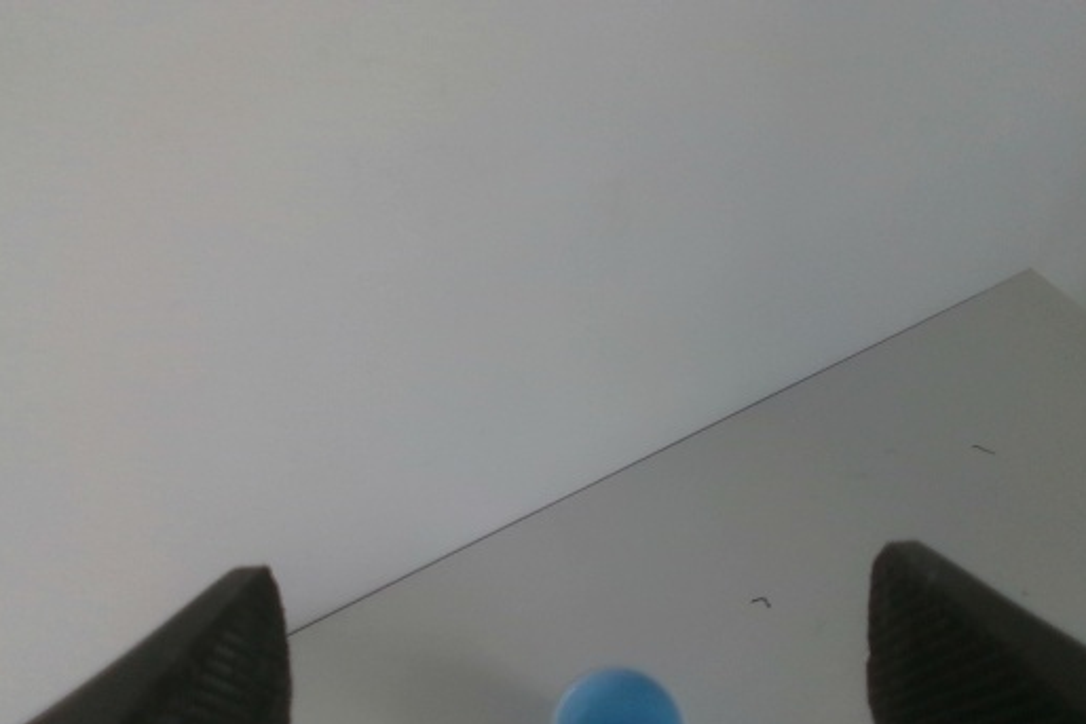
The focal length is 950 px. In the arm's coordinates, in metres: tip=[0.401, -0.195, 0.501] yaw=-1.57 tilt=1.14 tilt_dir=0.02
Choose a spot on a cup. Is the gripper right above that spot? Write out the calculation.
Cup: at (620, 718)
Spot straight below the gripper: below the image
Gap right in the image ≈ 0.003 m
Gap up in the image ≈ 0.164 m
Image right, in the arm's axes = (cos(yaw), sin(yaw)) = (cos(-1.57), sin(-1.57)) = (0.001, -1.000)
Image up, in the arm's axes = (-sin(yaw), cos(yaw)) = (1.000, 0.001)
Move = gap right × image right + gap up × image up = 0.003 × (0.001, -1.000) + 0.164 × (1.000, 0.001) = (0.164, -0.003) m
Goal = tip + move = (0.401, -0.195) + (0.164, -0.003) = (0.565, -0.198) m
Distance to move = √(0.164² + (-0.003)²) = 0.164 m
Lined up (within 0.02 m)? 0.164 ≥ 0.02, so no
